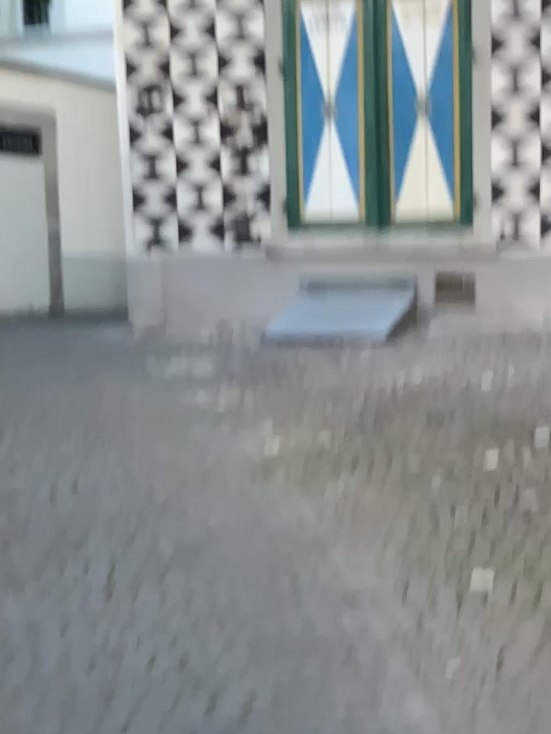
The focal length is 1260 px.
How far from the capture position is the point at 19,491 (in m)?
4.98

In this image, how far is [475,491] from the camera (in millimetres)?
4860

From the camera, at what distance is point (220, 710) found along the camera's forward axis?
119 inches

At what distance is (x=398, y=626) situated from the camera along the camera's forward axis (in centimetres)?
355

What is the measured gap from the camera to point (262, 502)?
4.86 meters
